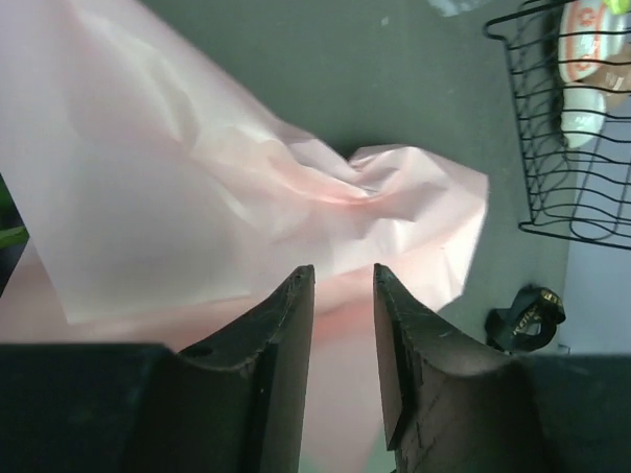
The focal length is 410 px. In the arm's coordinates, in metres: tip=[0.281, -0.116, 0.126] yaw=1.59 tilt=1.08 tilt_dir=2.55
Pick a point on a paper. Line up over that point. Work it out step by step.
Paper: at (209, 202)
Going straight down, the gripper lands at: (200, 249)
Error right in the picture: about 0.003 m
Error up in the picture: about 0.026 m
Picture right, in the arm's axes = (cos(yaw), sin(yaw)) = (cos(1.59), sin(1.59)) = (-0.019, 1.000)
Picture up, in the arm's axes = (-sin(yaw), cos(yaw)) = (-1.000, -0.019)
Move = error right * picture right + error up * picture up = 0.003 * (-0.019, 1.000) + 0.026 * (-1.000, -0.019) = (-0.026, 0.003) m
Target = tip + move = (0.281, -0.116) + (-0.026, 0.003) = (0.255, -0.113) m
Length of the move = sqrt((-0.026)^2 + 0.003^2) = 0.026 m
Lined up to begin with (within 0.02 m)? 0.026 >= 0.02, so no
